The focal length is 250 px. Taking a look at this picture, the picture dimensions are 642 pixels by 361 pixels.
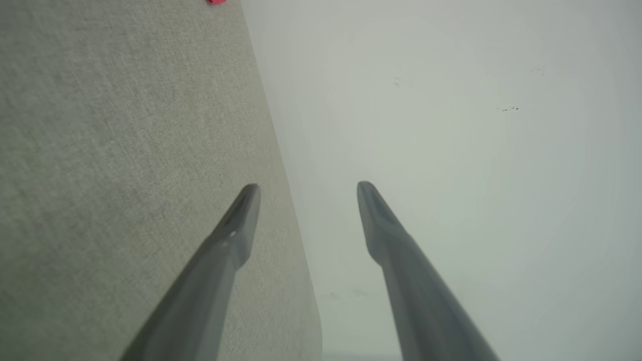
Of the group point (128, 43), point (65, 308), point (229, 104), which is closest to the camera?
point (65, 308)

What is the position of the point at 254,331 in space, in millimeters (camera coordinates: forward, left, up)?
(257, 71, -167)

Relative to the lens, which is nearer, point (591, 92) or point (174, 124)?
point (174, 124)

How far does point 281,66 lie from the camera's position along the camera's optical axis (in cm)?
56.0

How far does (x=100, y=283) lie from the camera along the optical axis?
122 mm

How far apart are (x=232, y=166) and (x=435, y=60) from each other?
49.7 centimetres

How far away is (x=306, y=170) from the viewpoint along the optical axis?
0.681 metres

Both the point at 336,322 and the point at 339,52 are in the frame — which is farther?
the point at 336,322

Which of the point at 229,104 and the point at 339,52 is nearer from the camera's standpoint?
the point at 229,104

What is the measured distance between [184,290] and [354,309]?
1.040 metres

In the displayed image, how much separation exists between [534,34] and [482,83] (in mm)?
130

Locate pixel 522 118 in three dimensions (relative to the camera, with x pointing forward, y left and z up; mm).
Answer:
(561, -471, 129)

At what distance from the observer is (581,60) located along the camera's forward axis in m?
0.488

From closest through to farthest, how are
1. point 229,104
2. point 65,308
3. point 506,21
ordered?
point 65,308 < point 229,104 < point 506,21

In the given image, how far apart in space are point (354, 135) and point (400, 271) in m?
0.571

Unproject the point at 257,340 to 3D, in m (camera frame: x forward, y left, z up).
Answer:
(0.261, 0.069, -0.180)

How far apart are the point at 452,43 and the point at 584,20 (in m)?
0.259

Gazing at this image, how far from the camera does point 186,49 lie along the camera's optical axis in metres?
0.197

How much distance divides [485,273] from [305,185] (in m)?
0.670

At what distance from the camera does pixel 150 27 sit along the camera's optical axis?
0.164m

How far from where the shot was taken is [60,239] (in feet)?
0.351

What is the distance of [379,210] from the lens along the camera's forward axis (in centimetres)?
8.6

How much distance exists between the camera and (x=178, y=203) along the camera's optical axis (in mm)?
174
